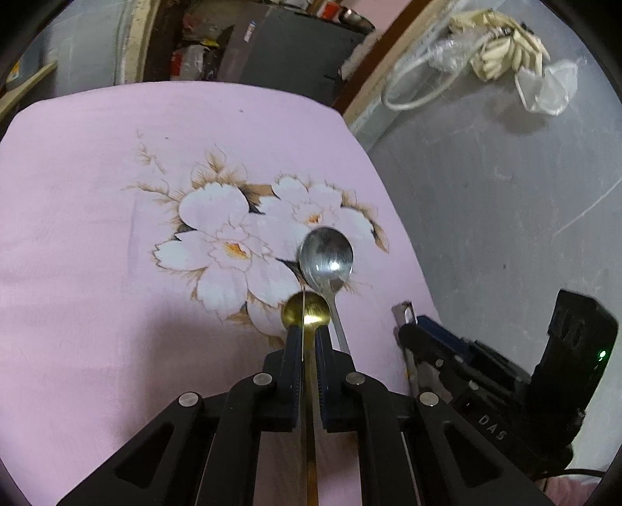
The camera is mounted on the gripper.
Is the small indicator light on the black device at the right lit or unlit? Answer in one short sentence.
The indicator light is lit.

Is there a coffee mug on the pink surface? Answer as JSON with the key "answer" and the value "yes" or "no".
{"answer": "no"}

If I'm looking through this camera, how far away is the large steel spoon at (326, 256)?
15.6 cm

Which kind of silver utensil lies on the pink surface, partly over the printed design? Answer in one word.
Spoon

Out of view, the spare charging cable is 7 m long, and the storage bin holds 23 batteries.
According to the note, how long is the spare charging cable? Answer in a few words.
7 m long

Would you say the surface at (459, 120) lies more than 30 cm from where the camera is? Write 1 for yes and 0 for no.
1

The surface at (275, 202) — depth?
17.7 cm

